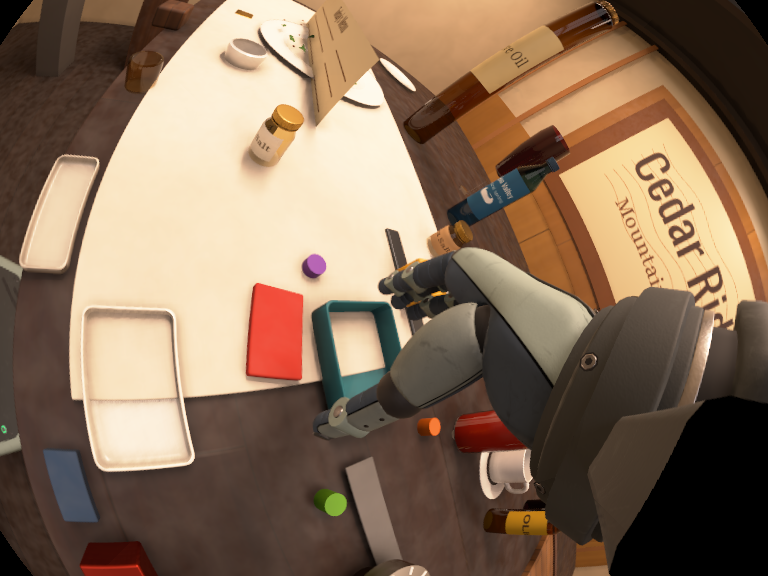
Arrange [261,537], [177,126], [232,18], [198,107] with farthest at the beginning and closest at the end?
[232,18], [198,107], [177,126], [261,537]

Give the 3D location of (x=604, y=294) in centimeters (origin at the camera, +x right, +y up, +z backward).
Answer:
(154.1, -4.5, -147.9)

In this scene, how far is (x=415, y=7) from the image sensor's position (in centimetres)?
135.8

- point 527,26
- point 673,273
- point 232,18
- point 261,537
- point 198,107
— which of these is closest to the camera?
point 261,537

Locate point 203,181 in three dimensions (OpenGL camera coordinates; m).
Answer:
(-0.204, 0.120, -0.246)

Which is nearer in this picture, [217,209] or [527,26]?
[217,209]

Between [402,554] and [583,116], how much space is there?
2.811 meters

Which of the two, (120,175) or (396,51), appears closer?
(120,175)

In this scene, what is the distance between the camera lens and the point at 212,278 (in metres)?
0.227

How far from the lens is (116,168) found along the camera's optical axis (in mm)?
167

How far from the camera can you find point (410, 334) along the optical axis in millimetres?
402

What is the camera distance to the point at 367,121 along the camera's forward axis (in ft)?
1.904

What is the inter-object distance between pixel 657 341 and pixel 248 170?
0.379 m

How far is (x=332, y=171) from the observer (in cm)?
41.4

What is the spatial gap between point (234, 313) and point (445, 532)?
0.437 metres

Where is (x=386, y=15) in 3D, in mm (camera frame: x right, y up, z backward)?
(20, 2182, -1414)

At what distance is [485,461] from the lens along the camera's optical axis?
0.435 m

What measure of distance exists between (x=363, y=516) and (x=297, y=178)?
0.438 metres

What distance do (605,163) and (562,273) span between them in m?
0.944

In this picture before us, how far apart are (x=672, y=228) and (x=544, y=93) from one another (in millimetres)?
1648

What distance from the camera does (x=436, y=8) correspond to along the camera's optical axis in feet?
4.501

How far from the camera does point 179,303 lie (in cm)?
19.5

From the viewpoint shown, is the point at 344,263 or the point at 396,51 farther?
the point at 396,51
